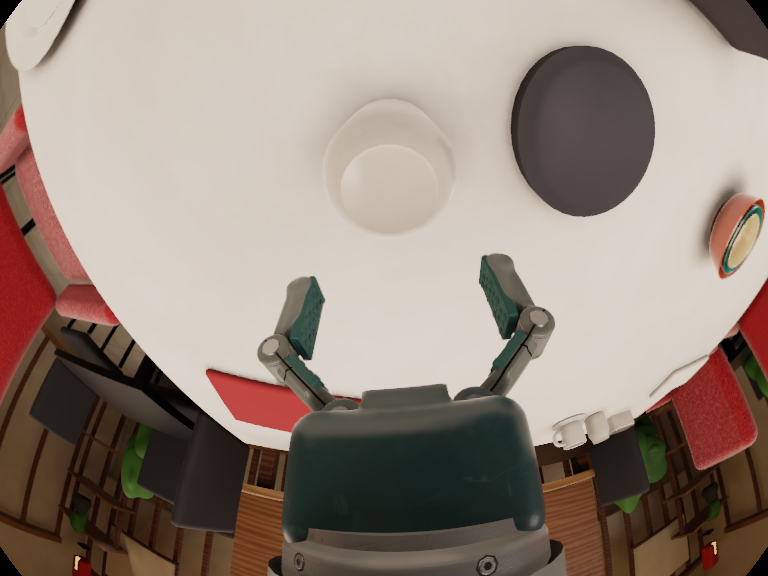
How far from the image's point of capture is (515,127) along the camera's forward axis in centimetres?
15.6

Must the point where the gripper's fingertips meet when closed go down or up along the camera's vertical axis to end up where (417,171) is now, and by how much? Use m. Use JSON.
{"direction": "up", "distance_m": 0.040}

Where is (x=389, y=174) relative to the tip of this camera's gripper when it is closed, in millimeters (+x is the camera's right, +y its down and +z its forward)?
(-4, -39, -17)

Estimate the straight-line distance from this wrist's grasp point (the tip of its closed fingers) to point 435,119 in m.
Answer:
0.123

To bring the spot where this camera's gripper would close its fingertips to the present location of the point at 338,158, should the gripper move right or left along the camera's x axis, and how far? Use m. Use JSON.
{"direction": "left", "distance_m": 0.025}

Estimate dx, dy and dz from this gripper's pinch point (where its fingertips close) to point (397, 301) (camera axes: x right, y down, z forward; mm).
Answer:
(7, 19, 165)

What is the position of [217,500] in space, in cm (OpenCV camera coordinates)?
(-62.9, 80.2, 70.2)

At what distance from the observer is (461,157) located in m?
0.183

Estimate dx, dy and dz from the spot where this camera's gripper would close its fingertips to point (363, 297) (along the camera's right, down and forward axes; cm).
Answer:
(-2.7, 1.4, 16.2)

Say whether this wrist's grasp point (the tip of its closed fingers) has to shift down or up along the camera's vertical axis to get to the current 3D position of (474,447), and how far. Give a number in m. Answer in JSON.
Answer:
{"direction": "down", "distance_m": 0.037}

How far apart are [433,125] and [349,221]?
57mm

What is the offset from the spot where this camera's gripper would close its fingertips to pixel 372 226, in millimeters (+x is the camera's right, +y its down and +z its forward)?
(-12, -22, -1)

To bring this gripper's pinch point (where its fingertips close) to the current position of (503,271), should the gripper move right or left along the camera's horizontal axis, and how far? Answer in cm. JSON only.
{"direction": "right", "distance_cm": 3.9}

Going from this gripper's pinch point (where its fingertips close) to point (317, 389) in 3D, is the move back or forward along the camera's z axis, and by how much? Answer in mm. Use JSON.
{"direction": "back", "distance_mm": 39}

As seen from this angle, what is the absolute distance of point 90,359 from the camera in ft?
3.623

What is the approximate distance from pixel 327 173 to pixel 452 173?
5.3 centimetres

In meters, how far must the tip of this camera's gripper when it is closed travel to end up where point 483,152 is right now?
0.130

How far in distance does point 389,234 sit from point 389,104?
2.69 inches

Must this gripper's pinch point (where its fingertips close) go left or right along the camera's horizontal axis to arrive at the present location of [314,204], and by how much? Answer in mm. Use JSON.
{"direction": "left", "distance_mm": 62}

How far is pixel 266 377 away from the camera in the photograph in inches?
16.19
